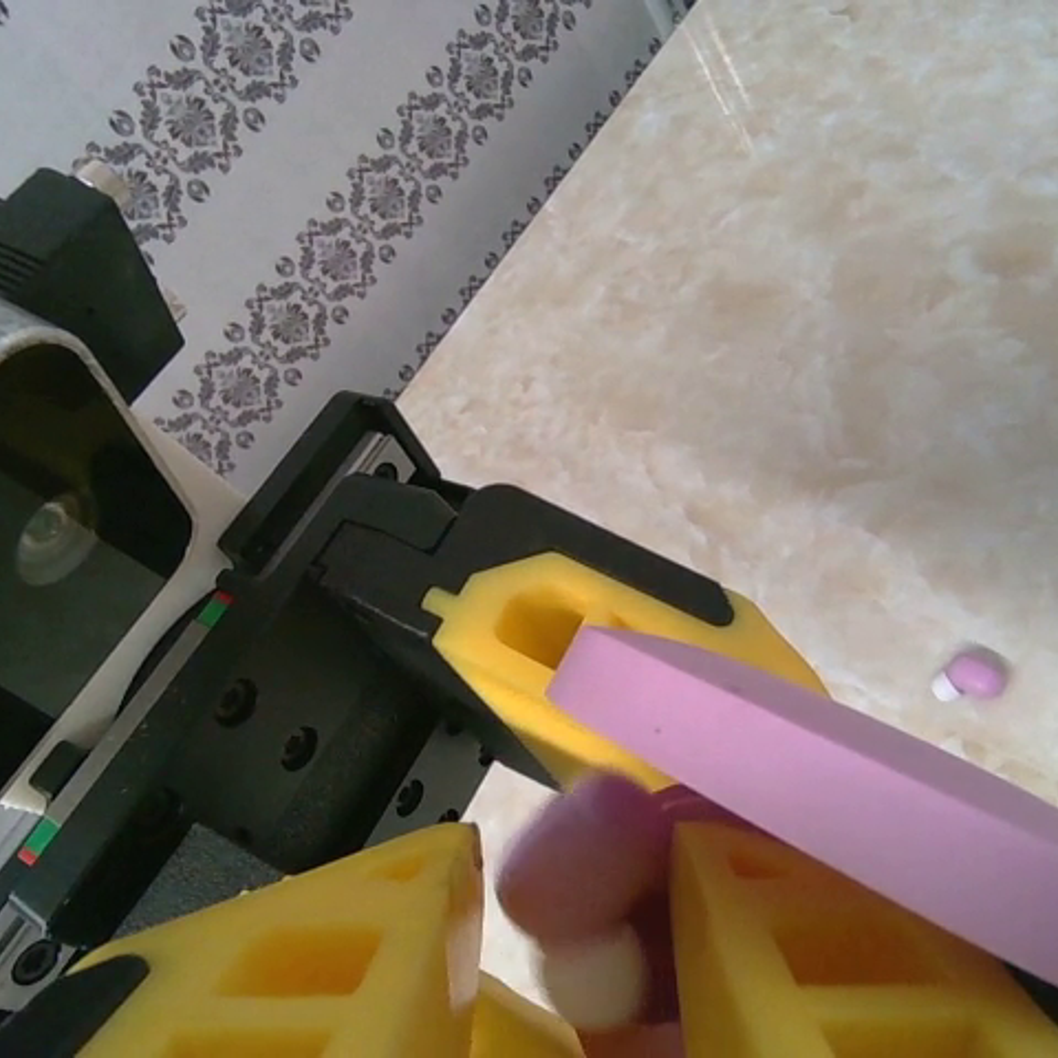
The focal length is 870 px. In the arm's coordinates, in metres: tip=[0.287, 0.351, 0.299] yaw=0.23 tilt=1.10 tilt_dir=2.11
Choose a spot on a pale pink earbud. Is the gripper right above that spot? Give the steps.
Pale pink earbud: at (589, 867)
Spot straight below the gripper: (579, 865)
Offset right in the picture ~ 0.003 m
Offset up in the picture ~ -0.001 m
Picture right, in the arm's axes = (cos(yaw), sin(yaw)) = (cos(0.23), sin(0.23)) = (0.974, 0.228)
Picture up, in the arm's axes = (-sin(yaw), cos(yaw)) = (-0.228, 0.974)
Move = offset right * picture right + offset up * picture up = 0.003 * (0.974, 0.228) + (-0.001) * (-0.228, 0.974) = (0.003, 0.000) m
Goal = tip + move = (0.287, 0.351) + (0.003, 0.000) = (0.290, 0.351) m
Length of the move = sqrt(0.003**2 + 0.000**2) = 0.003 m
Lined up (within 0.02 m)? 0.003 < 0.02, so yes
